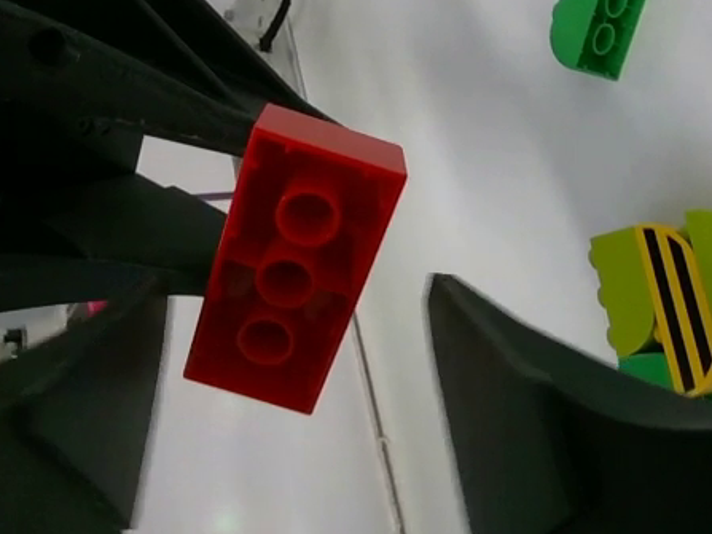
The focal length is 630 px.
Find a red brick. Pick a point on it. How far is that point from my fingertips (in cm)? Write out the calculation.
Where the fingertips would meet: pixel (297, 289), depth ≈ 14.9 cm
Red brick: pixel (297, 262), depth ≈ 13.3 cm
Forward = object depth - fingertip depth = 13.3 - 14.9 = -1.6 cm
Right of the fingertips ≈ 0.0 cm
Down from the fingertips ≈ -0.8 cm
Straight-line distance = sqrt(forward^2 + right^2 + down^2) = sqrt((-1.6)^2 + 0.0^2 + (-0.8)^2) = 1.8 cm
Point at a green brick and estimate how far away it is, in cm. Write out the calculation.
Location: (602, 11)
Opposite edges: (558, 0), (636, 27)
Size in the image = sqrt((636 - 558)^2 + (27 - 0)^2) = 83 px
Actual size ≈ 3.7 cm
Depth = focal length * actual size / size in the image = 630 * 3.7 / 83 = 28.1 cm
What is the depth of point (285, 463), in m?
0.488
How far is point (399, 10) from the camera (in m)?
0.416
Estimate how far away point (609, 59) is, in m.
0.276
